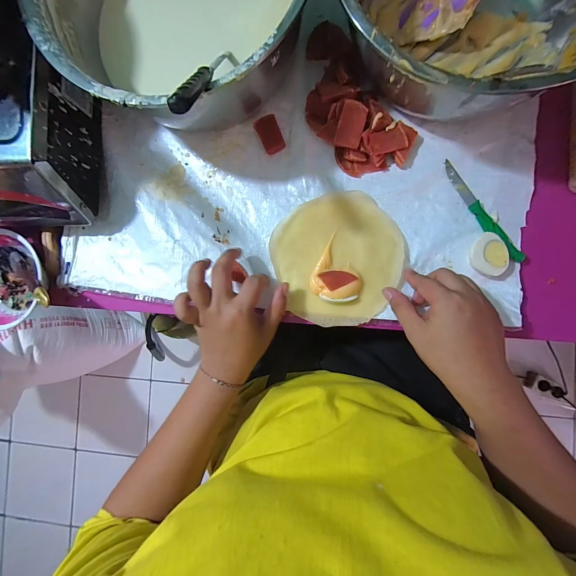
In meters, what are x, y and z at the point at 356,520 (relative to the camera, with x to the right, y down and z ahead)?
(0.048, 0.164, 0.192)

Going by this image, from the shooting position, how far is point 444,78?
0.235 meters

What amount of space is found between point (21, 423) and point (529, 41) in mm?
1872

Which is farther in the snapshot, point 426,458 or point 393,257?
point 393,257

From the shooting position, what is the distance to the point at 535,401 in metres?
0.919

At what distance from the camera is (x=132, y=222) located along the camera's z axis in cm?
38.4

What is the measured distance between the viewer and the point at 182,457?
32.3 cm

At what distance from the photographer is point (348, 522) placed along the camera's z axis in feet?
0.629

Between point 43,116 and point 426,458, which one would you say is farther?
point 43,116

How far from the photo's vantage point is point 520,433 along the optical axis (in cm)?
25.1

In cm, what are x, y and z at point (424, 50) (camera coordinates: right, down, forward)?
(17.8, -30.9, 35.6)

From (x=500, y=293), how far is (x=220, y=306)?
33.7 cm

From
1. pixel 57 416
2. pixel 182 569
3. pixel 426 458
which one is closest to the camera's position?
pixel 182 569

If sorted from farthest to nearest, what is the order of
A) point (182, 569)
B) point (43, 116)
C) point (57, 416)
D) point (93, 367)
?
point (57, 416)
point (93, 367)
point (43, 116)
point (182, 569)

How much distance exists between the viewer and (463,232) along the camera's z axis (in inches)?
13.57

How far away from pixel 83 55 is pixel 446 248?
50.8cm

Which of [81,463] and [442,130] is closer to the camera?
[442,130]

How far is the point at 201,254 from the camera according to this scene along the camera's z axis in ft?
1.233

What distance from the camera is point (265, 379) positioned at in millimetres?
413

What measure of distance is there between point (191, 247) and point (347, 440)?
298 millimetres

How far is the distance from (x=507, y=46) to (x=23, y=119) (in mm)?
575

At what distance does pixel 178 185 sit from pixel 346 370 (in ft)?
1.191

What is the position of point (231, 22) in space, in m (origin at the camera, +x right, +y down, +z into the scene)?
(-0.081, -0.380, 0.392)
